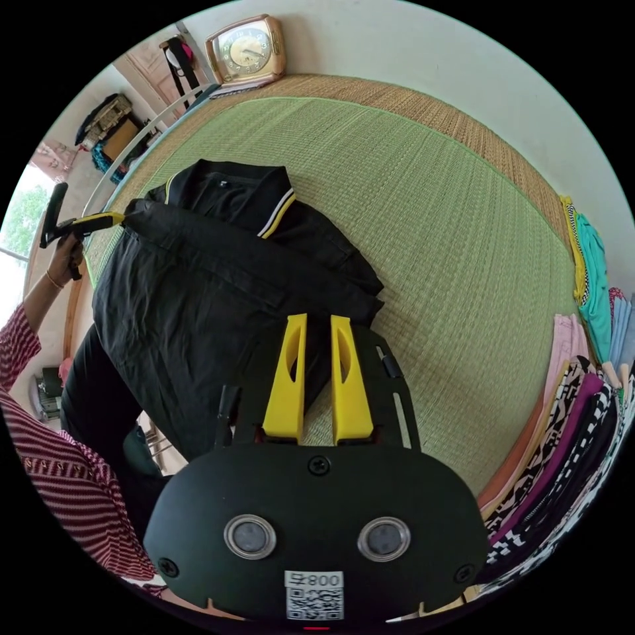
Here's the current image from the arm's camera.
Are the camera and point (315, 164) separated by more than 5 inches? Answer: yes
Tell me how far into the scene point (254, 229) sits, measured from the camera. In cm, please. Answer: Approximately 29.9 centimetres.
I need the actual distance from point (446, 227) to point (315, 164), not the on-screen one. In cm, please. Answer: About 29.8 centimetres, straight-line.
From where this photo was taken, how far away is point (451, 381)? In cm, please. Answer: It's about 25.4 centimetres away.
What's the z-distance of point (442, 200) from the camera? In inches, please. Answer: It's about 11.0 inches away.
